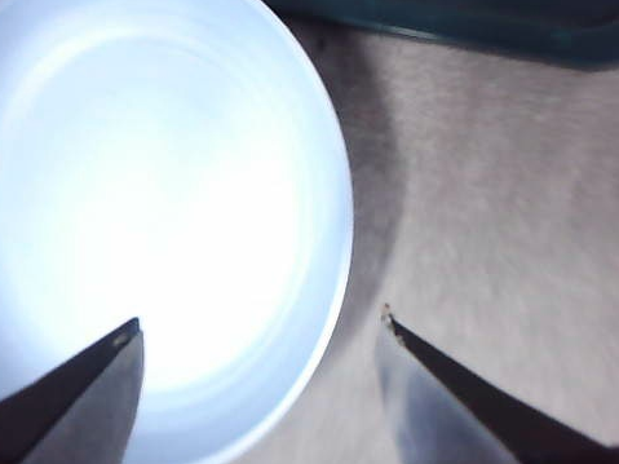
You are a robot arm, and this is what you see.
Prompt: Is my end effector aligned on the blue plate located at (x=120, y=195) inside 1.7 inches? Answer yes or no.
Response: no

